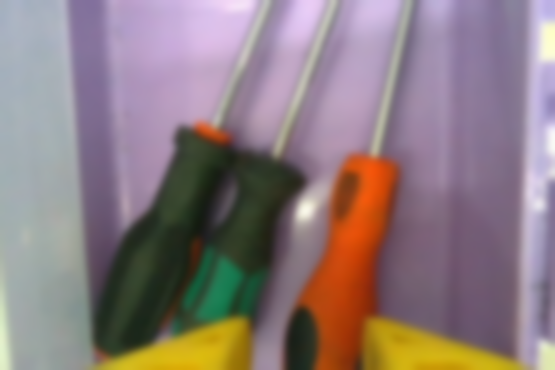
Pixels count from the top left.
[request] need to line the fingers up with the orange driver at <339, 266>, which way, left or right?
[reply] right
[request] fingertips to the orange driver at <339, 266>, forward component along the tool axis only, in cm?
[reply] 3.3
